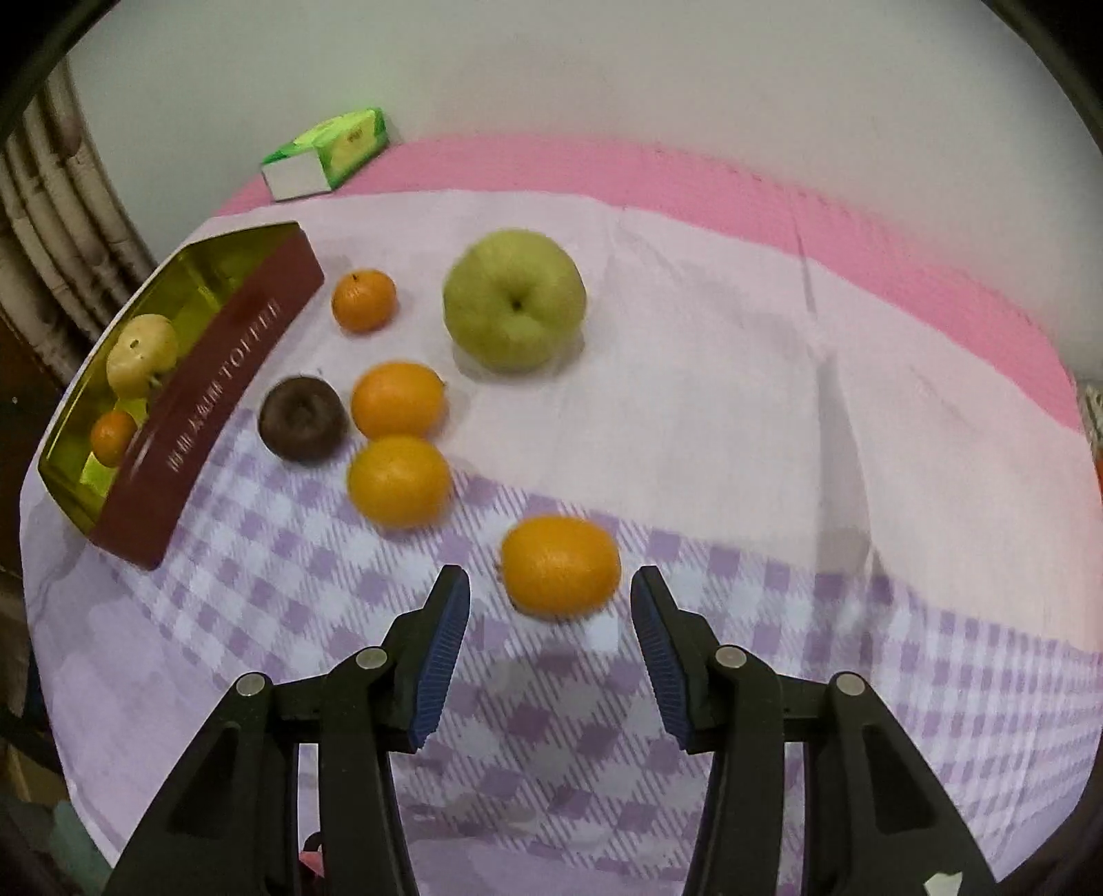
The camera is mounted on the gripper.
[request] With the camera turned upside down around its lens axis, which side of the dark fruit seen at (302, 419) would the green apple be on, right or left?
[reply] left
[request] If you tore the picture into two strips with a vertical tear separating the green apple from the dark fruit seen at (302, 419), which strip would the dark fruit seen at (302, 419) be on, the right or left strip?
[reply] left
